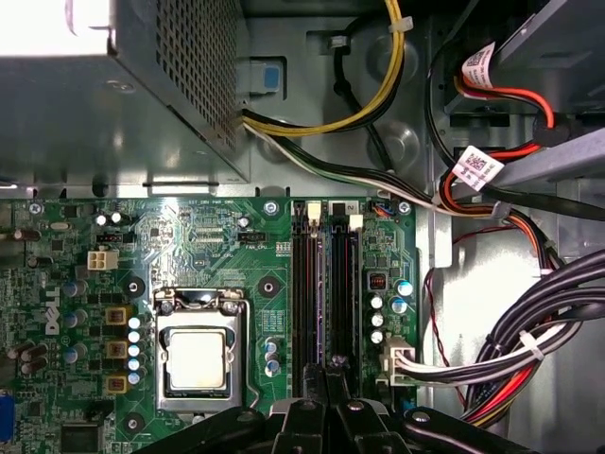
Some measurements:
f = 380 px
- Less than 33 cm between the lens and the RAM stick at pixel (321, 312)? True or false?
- True
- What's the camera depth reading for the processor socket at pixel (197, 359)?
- About 20.0 cm
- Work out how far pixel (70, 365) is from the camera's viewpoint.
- About 20.7 cm
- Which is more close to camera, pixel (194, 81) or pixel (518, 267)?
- Pixel (194, 81)
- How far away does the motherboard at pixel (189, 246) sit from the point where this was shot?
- About 20.8 cm
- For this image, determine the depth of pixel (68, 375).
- About 20.7 cm
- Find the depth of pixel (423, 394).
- About 21.2 cm
